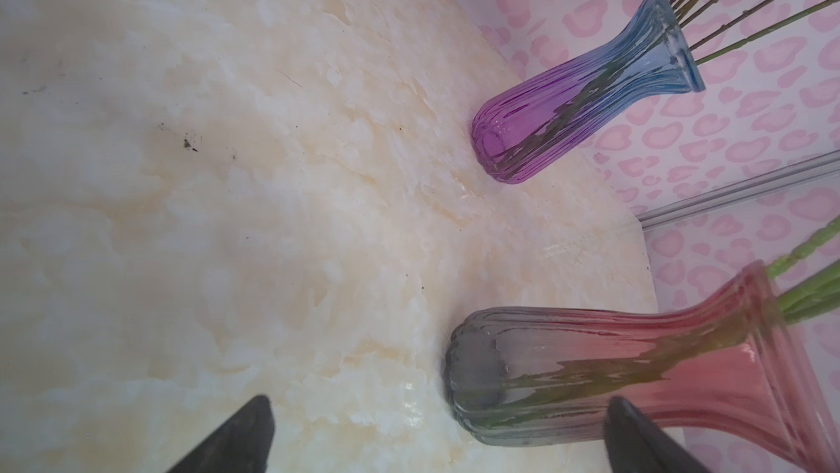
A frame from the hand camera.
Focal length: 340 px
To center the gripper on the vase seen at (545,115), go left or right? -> Right.
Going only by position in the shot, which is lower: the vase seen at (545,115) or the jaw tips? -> The jaw tips.
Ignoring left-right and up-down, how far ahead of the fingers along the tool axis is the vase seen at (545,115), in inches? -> 12.6 in.
